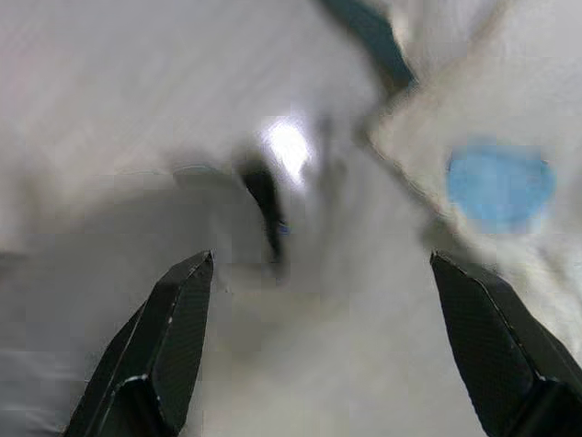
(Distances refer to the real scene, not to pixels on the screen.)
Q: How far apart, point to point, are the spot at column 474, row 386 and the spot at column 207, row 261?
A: 0.071 m
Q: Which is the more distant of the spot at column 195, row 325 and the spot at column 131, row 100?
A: The spot at column 131, row 100
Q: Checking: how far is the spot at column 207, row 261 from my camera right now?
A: 0.098 m
